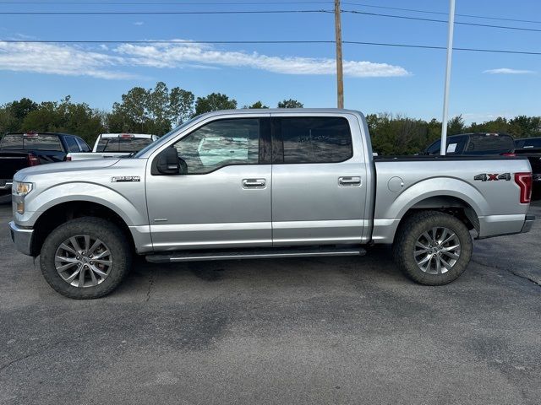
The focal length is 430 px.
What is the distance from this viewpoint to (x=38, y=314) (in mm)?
4340

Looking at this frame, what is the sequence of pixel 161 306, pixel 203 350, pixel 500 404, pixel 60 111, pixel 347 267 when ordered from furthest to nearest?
1. pixel 60 111
2. pixel 347 267
3. pixel 161 306
4. pixel 203 350
5. pixel 500 404

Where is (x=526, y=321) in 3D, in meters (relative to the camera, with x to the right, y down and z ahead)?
(2.42, 1.13, 4.12)

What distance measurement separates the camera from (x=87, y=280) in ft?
15.7

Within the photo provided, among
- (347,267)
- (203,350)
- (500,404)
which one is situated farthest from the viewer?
(347,267)

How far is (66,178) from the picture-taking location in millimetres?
4555

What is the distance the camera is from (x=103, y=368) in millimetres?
3311

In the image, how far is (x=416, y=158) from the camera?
5082 millimetres

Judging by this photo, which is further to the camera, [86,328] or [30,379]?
[86,328]

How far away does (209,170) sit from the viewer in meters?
4.71

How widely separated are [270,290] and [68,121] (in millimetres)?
58534

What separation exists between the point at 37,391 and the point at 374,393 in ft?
7.61

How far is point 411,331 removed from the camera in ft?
12.8

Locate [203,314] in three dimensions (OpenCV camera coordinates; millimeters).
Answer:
(-668, 1114, 4324)

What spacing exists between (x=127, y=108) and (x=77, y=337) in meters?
69.6

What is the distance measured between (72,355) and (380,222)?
3359mm

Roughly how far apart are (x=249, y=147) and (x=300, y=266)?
1920 mm

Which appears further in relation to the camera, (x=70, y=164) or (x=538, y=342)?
(x=70, y=164)

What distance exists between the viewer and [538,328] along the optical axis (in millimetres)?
3951

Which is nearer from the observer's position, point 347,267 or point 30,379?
point 30,379

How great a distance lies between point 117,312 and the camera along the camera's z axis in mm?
4387

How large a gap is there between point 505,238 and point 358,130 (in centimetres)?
438

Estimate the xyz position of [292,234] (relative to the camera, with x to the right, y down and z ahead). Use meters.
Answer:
(0.24, 0.37, 4.88)
